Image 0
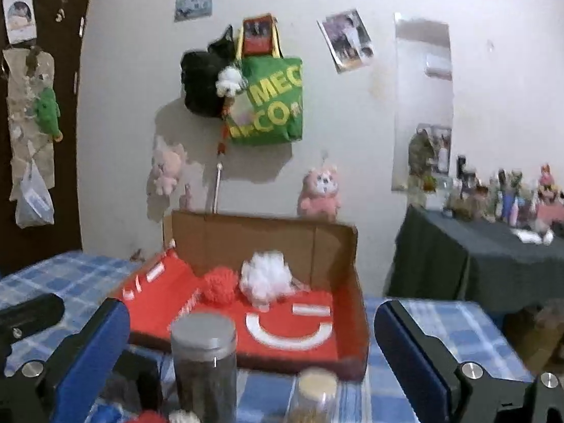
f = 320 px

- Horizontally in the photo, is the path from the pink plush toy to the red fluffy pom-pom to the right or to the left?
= left
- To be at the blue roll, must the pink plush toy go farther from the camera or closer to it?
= closer
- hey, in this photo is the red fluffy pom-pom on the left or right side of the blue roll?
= right
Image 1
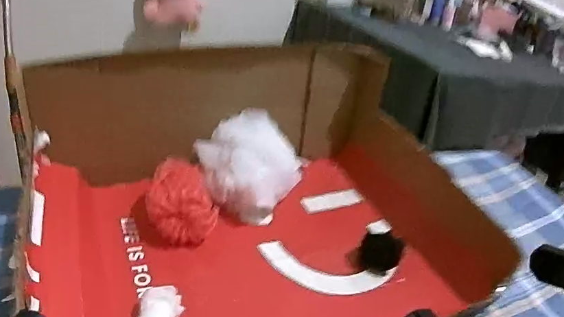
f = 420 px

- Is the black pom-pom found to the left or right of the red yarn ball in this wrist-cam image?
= right
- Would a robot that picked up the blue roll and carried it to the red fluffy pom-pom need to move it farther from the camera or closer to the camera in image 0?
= farther
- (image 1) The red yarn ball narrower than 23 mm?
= No.
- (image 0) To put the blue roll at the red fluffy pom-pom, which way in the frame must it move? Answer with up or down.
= up
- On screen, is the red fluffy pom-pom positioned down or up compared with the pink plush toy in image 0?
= down
